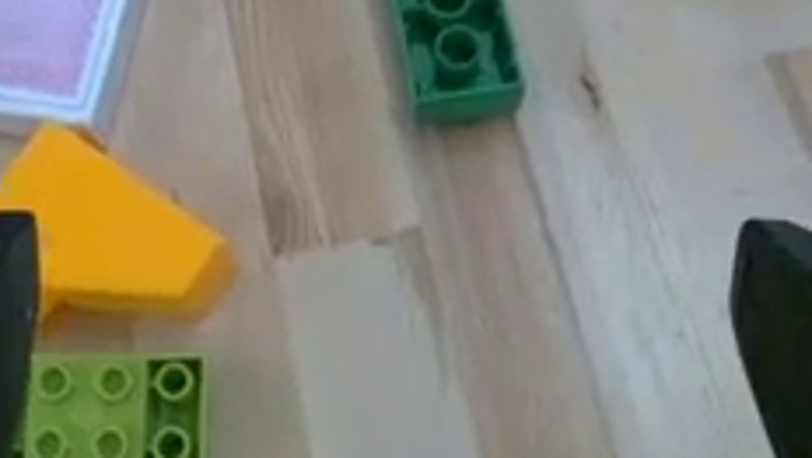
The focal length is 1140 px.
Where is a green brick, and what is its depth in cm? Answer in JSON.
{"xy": [449, 12], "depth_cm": 34.2}
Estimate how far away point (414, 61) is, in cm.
34.2
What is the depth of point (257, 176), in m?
0.340
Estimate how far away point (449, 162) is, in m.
0.335
